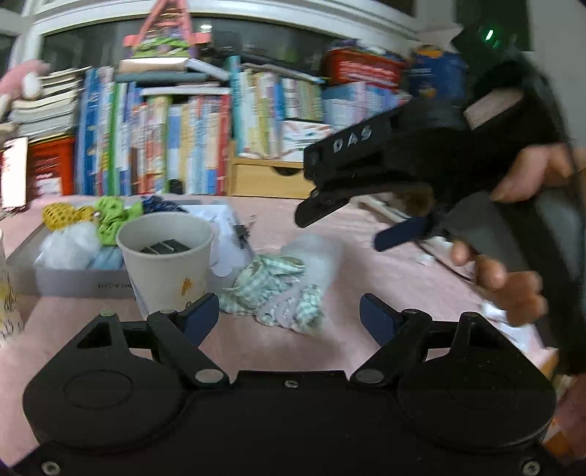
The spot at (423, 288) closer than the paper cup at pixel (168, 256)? No
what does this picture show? a hand-held black gripper is positioned around a crumpled patterned item on a table cluttered with cups, books and other things.
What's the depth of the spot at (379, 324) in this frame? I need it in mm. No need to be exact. 111
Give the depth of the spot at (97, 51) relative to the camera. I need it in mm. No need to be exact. 566
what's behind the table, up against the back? a row of books standing upright is at the back of the table.
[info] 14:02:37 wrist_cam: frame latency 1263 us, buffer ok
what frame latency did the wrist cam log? 1263 us
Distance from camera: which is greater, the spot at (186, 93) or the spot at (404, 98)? spot at (404, 98)
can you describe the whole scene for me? a black gripper reaches in over a pinkish tabletop, with a patterned green and white item lying between its fingers. a white cup and a shallow bin with colourful items sit to the left, and books and stacked papers line the back. a hand is holding the black device on the right, and large windows are in the background.
